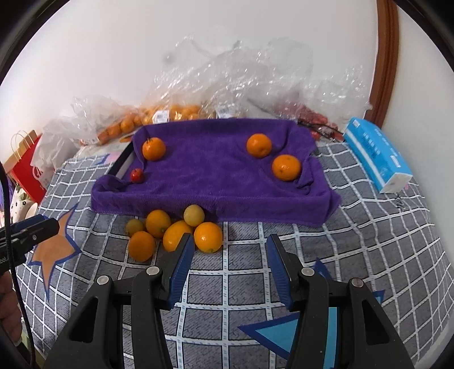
[request] Quick check: width of the orange at (286, 167)?
(a) 146 millimetres
(b) 78 millimetres
(c) 42 millimetres
[reply] c
[request] Which is nearer to us in this shot, the orange at (286, 167) or the purple towel at (207, 168)?
(a) the orange
(b) the purple towel
[reply] a
